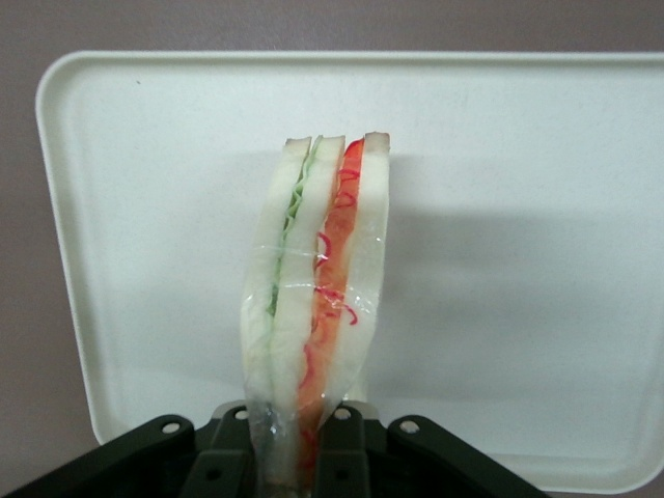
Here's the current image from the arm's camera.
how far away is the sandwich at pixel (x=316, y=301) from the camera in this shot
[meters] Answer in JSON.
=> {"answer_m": 0.124}
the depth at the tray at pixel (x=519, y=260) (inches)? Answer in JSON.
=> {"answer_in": 9.3}
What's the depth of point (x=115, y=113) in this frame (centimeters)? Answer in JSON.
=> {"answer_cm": 22.6}
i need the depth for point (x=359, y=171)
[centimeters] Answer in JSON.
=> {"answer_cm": 15.2}
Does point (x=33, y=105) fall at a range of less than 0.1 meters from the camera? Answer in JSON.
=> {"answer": false}
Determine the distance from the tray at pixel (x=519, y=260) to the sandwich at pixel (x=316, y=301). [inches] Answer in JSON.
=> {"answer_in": 6.3}
